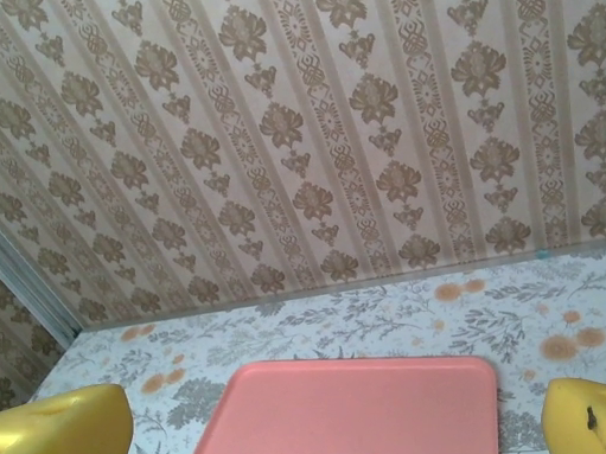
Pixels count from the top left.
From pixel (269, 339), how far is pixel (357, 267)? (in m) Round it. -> 0.19 m
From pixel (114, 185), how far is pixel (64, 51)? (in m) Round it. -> 0.22 m
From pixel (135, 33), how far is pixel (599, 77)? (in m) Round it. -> 0.62 m
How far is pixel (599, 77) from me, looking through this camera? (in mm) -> 559 mm
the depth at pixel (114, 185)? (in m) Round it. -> 0.81 m
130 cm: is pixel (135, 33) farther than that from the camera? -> No
